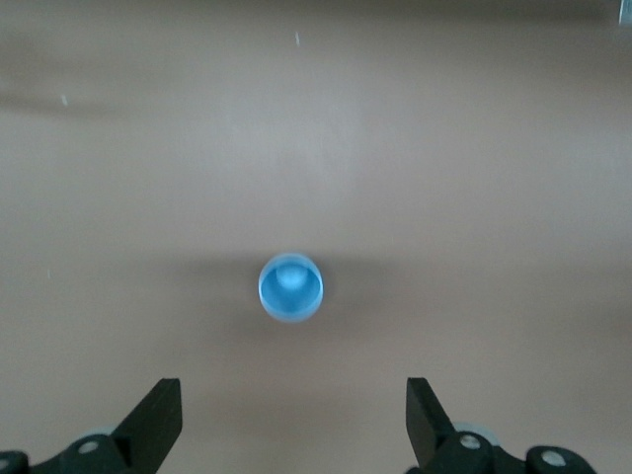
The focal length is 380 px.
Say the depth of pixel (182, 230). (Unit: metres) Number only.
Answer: 0.548
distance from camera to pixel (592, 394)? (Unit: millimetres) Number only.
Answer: 633
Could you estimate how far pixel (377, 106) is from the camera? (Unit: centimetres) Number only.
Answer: 53.6
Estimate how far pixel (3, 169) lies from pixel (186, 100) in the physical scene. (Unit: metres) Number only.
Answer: 0.266
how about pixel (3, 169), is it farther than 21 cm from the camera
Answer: yep
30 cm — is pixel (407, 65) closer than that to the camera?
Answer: nope
